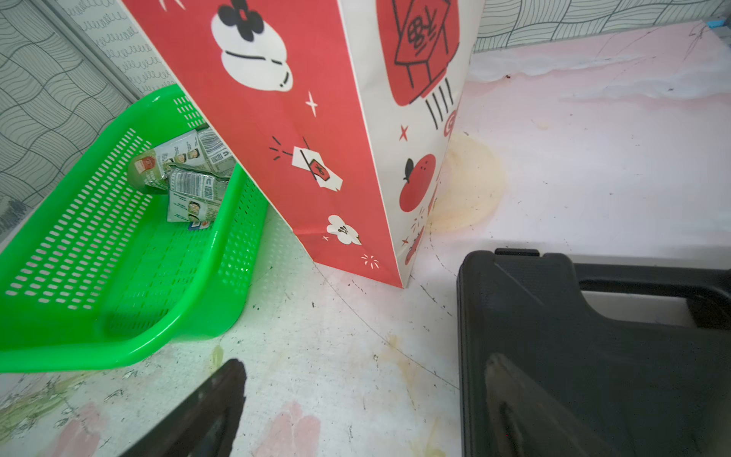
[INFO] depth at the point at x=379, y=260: 22.8 centimeters
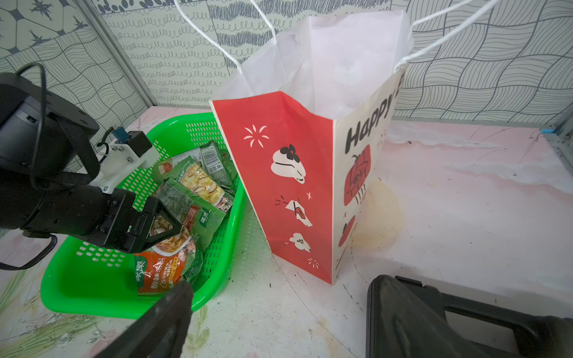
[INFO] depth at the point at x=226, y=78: 61.4 centimeters
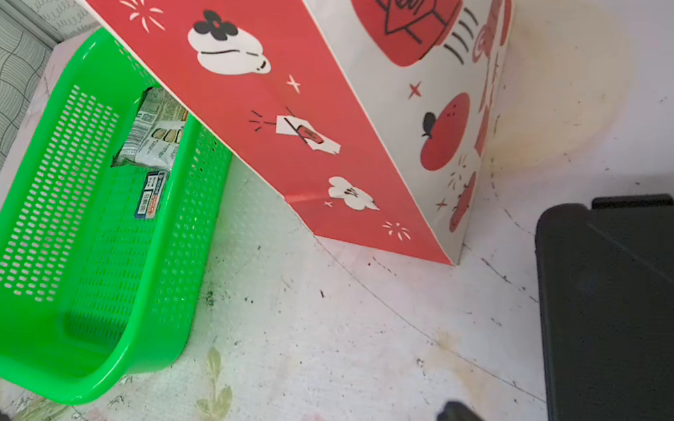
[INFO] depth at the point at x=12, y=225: 41.8 centimeters
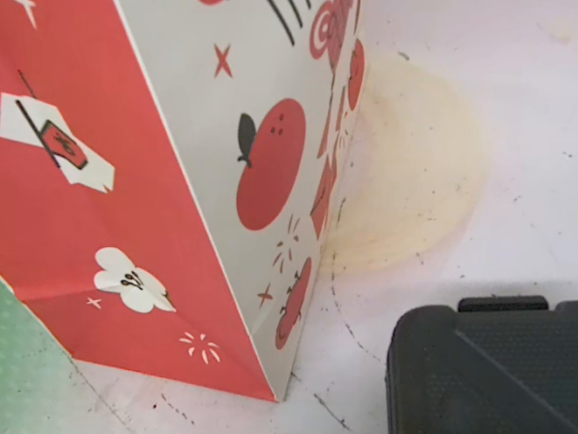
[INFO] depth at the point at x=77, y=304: 23.8 centimeters
